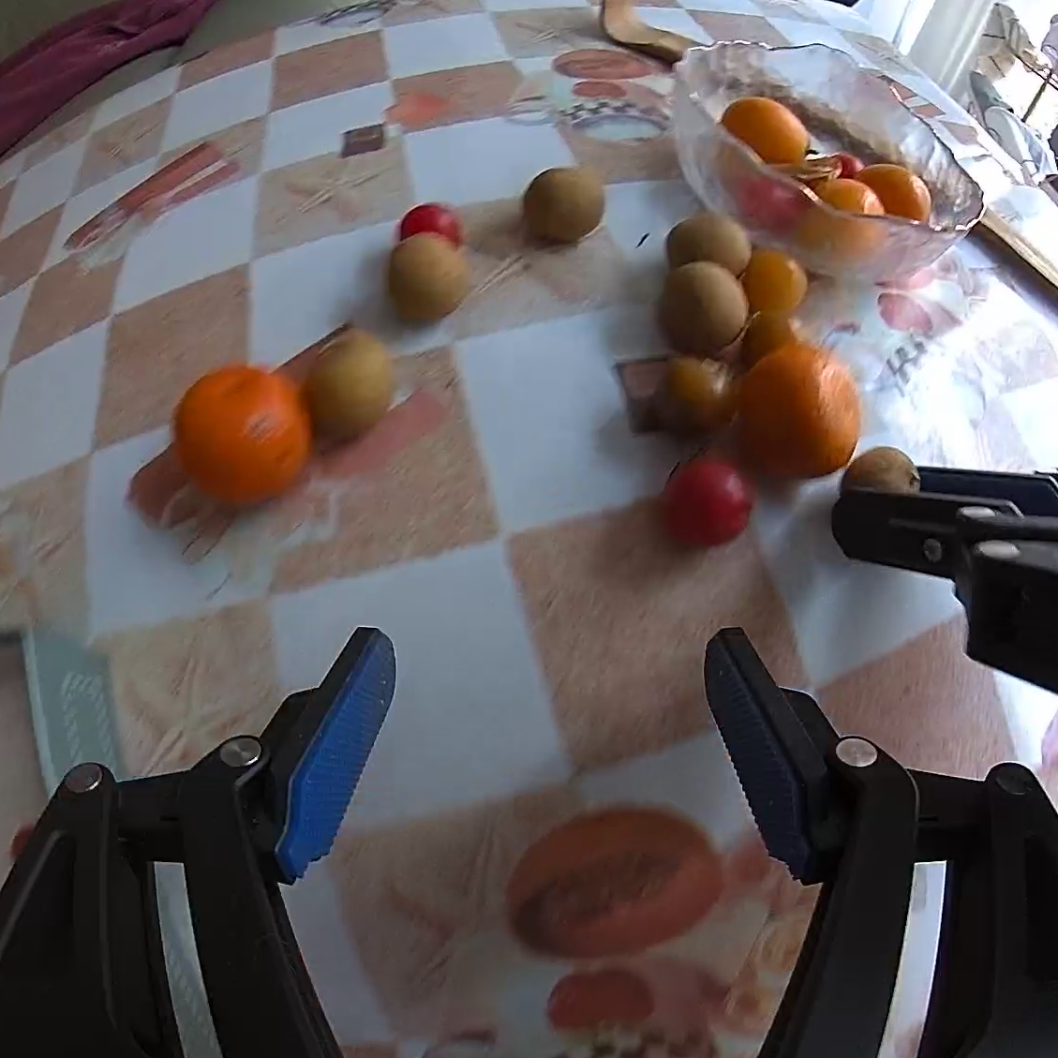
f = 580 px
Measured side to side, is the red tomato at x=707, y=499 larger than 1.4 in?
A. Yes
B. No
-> B.
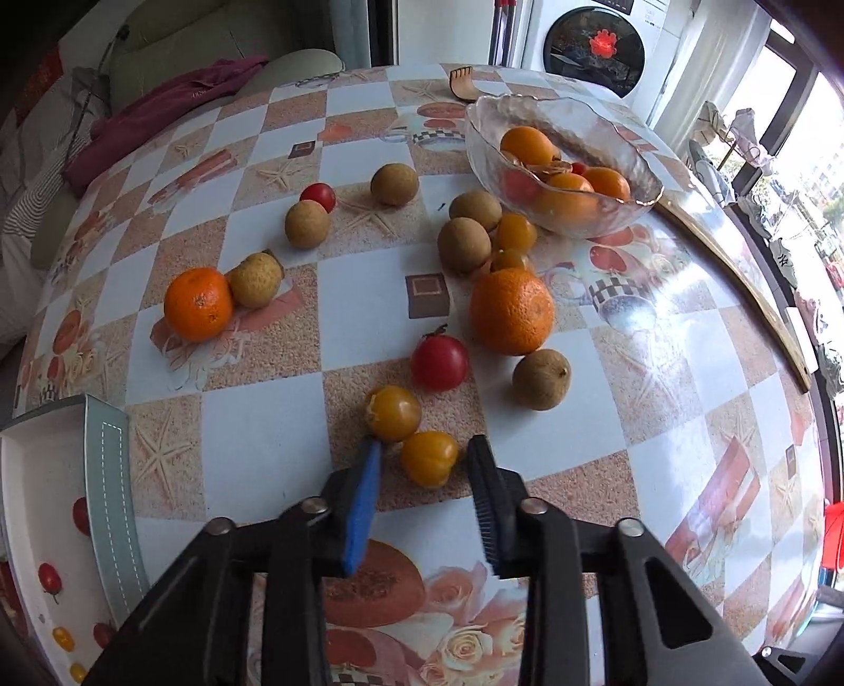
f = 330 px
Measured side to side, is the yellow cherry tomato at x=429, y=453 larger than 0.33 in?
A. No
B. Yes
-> B.
